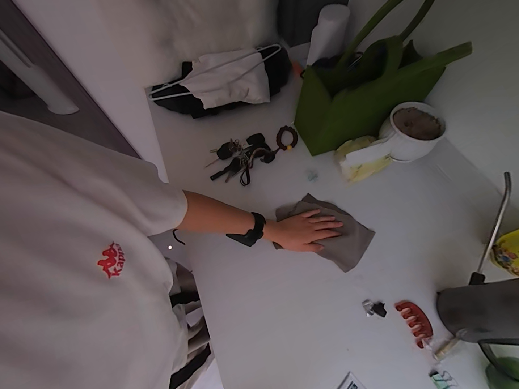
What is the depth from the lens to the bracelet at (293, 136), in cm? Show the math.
Edges: (285, 125), (285, 150)
Actual size across the line of sight: about 7.5 cm
Size in pixels = 150 - 125 = 25 px
Focal length: about 230 px
Distance from the camera = focal length * actual size / size in pixels = 230 * 7.5 / 25 = 69.0 cm
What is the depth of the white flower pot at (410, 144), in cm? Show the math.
Edges: (431, 106), (391, 157)
Actual size across the line of sight: about 17.0 cm
Size in pixels = sqrt((431 - 391)^2 + (157 - 106)^2) = 65 px
Distance from the camera = focal length * actual size / size in pixels = 230 * 17.0 / 65 = 60.2 cm
